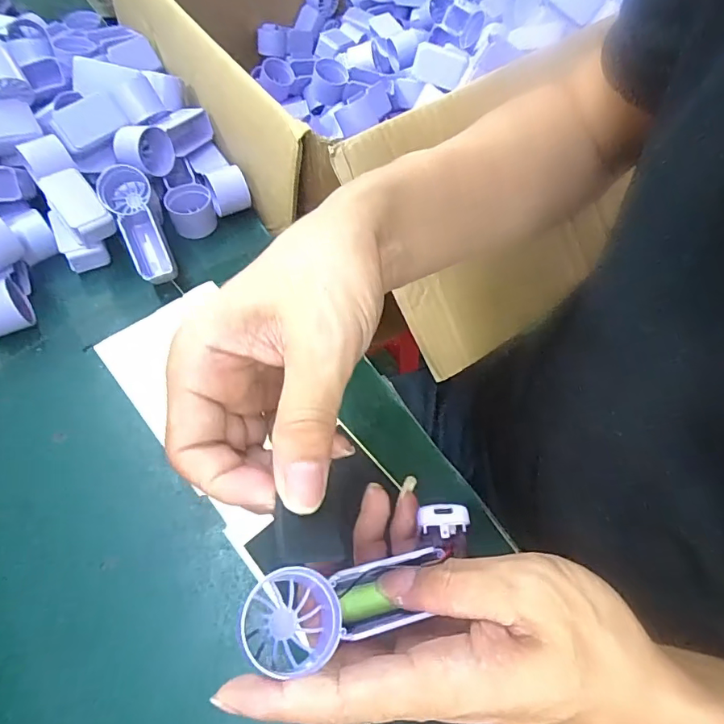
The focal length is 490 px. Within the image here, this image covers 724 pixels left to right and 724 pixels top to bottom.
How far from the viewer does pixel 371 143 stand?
359mm

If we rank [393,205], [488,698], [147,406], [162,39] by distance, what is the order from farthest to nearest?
1. [162,39]
2. [147,406]
3. [393,205]
4. [488,698]

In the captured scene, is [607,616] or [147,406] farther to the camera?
[147,406]

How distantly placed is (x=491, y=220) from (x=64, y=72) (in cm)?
45.1

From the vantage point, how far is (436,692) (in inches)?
6.90

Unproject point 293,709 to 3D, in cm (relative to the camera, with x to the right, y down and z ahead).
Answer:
(-2.5, 12.5, 17.5)

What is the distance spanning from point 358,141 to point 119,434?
0.27m

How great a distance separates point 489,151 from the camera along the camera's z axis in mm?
284

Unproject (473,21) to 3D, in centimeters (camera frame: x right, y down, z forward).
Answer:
(12.7, -38.6, 55.1)

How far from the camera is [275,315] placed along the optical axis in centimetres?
18.8

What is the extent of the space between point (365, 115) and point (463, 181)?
1.002ft

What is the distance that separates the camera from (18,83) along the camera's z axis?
385mm

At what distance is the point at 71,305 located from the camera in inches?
16.07

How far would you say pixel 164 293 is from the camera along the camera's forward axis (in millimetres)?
413

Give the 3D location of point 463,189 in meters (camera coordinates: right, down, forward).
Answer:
(0.056, -0.095, 0.269)

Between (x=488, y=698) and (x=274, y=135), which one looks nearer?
(x=488, y=698)

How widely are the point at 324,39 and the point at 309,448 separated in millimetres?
627

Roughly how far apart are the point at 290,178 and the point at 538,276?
8.61 inches

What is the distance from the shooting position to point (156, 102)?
0.44 m

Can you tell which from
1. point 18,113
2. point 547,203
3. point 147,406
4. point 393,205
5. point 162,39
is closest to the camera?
point 393,205

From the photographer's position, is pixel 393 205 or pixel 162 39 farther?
pixel 162 39

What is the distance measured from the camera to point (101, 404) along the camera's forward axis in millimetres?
360

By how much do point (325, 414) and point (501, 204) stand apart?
7.38 inches
